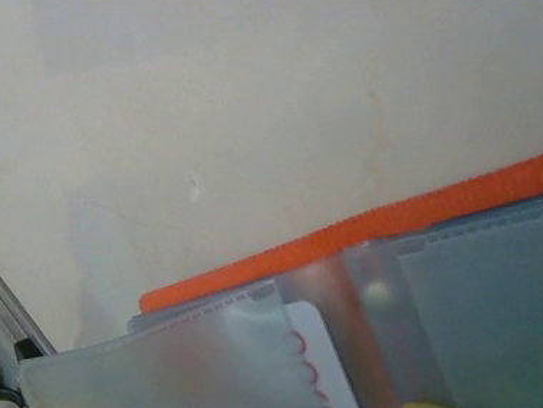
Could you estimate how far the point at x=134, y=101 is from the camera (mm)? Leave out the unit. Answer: 146
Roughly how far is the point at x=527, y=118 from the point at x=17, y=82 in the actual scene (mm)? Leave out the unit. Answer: 194
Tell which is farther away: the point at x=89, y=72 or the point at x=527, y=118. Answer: point at x=89, y=72
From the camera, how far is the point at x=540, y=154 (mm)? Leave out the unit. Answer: 71
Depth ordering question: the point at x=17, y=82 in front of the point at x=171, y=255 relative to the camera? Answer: No
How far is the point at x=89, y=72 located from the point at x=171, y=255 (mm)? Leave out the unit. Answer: 57
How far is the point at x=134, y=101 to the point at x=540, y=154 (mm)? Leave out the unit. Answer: 104
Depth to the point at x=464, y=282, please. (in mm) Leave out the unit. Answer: 83
